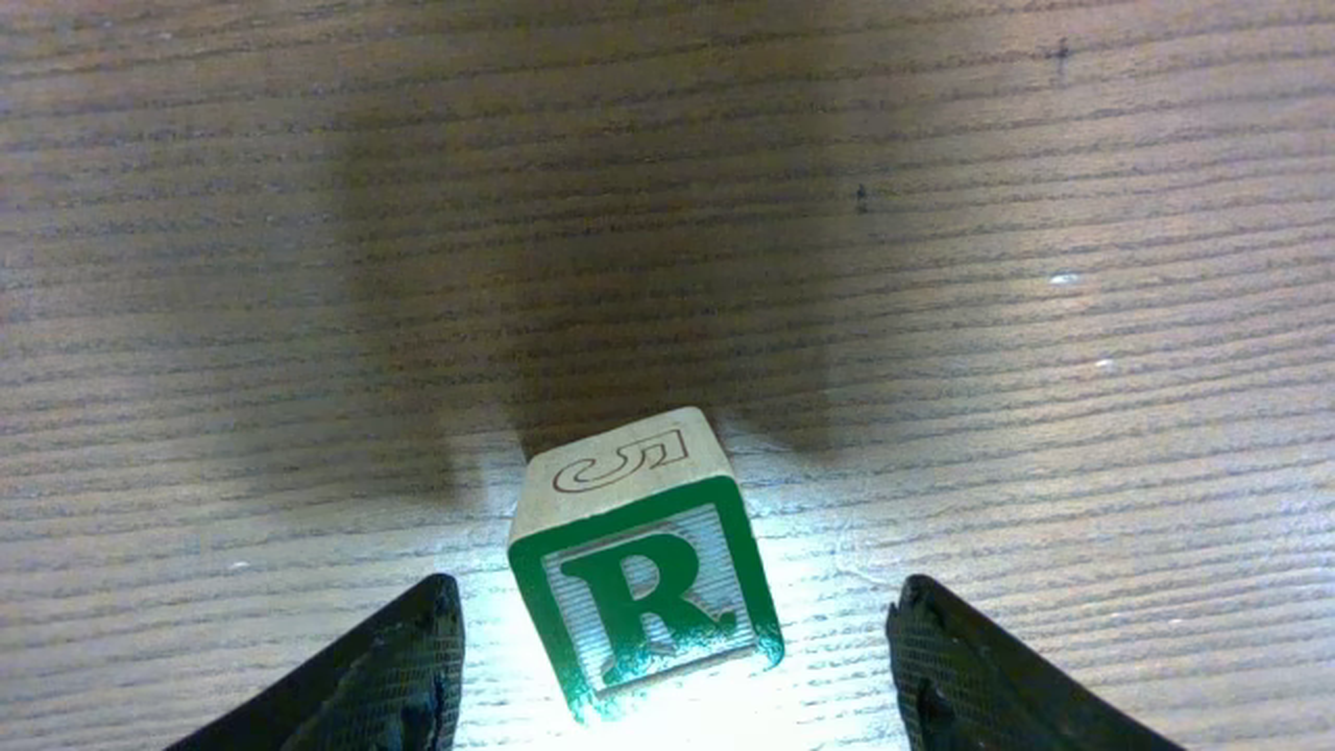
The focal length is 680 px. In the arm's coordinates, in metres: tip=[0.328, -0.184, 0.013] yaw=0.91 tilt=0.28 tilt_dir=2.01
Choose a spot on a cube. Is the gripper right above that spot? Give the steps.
Cube: at (637, 566)
Where the gripper would land: (666, 615)
Gap right in the picture ≈ -0.004 m
Gap up in the picture ≈ 0.012 m
Picture right, in the arm's axes = (cos(yaw), sin(yaw)) = (cos(0.91), sin(0.91)) = (0.614, 0.790)
Picture up, in the arm's axes = (-sin(yaw), cos(yaw)) = (-0.790, 0.614)
Move = gap right · picture right + gap up · picture up = -0.004 · (0.614, 0.790) + 0.012 · (-0.790, 0.614) = (-0.012, 0.004) m
Goal = tip + move = (0.328, -0.184) + (-0.012, 0.004) = (0.316, -0.180) m
Distance to move = √((-0.012)² + 0.004²) = 0.013 m
Lined up (within 0.02 m)? 0.013 < 0.02, so yes
